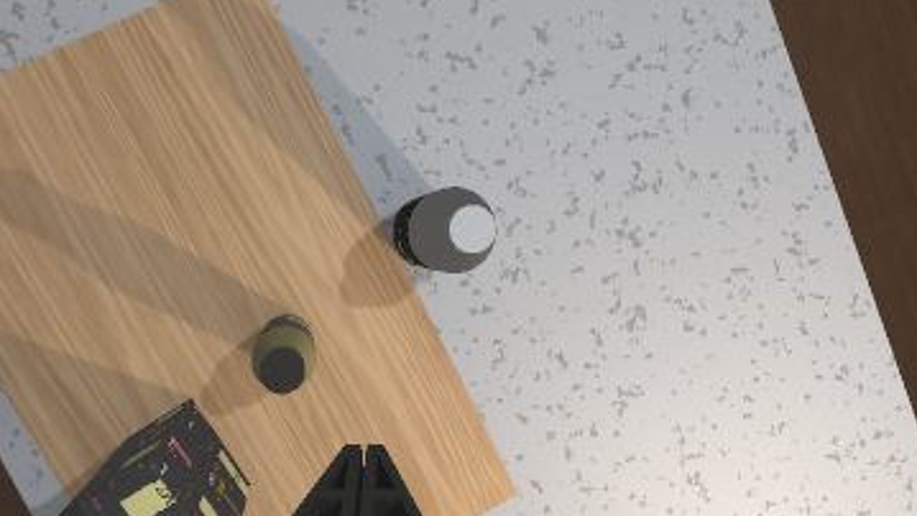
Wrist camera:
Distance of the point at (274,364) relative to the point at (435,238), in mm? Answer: 134mm
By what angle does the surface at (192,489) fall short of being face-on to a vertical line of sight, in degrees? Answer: 90°
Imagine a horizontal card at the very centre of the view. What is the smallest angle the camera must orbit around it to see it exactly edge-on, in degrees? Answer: 76°
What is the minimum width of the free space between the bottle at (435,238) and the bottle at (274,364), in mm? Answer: 98mm
